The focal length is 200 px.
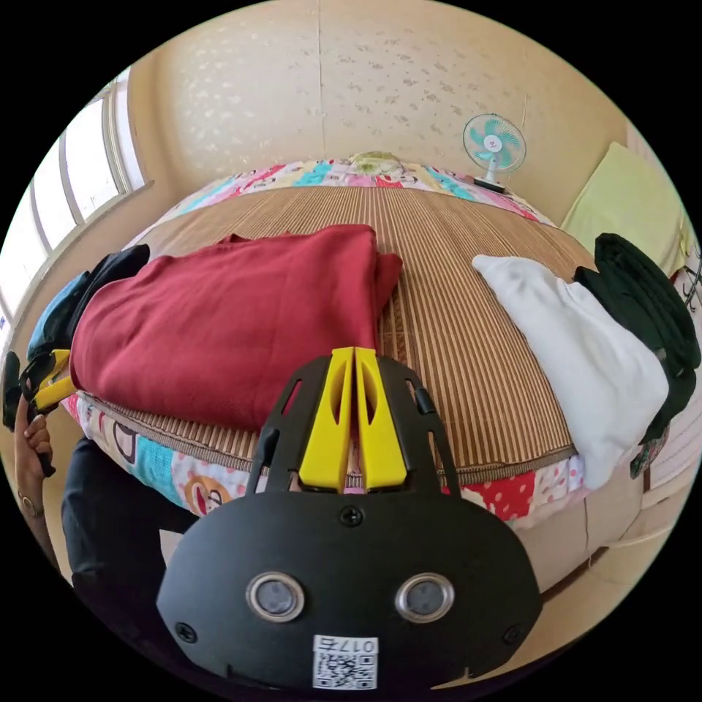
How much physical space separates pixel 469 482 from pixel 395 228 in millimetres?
412

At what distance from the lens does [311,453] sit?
0.07 meters

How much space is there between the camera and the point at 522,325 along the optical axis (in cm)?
19.7

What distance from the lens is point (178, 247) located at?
369 mm

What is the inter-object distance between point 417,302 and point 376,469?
0.692 ft

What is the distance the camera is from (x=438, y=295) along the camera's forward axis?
237mm

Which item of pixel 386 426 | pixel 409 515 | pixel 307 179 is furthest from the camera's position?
pixel 307 179

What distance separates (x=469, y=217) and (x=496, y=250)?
0.18 m

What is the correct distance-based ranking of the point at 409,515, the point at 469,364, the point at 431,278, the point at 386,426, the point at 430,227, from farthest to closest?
the point at 430,227, the point at 431,278, the point at 469,364, the point at 386,426, the point at 409,515

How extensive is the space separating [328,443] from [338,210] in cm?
50.7

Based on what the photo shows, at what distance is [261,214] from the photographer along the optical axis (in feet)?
1.36

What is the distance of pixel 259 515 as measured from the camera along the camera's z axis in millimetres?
42

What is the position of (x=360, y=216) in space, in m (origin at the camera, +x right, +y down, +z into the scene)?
(0.023, -0.307, 0.379)

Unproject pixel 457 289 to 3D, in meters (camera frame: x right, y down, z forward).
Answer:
(0.147, -0.095, 0.246)

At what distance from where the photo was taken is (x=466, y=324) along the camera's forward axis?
0.21 meters

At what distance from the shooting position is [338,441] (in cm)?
7.0

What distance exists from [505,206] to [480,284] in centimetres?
73.7

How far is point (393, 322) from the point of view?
21.3cm

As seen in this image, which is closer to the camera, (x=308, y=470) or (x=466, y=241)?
(x=308, y=470)

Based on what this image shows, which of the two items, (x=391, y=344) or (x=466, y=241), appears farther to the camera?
(x=466, y=241)

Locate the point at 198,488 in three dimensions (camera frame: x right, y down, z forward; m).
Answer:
(-0.127, 0.109, 0.123)

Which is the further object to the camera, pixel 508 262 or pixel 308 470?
pixel 508 262

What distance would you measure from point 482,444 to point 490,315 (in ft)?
0.54
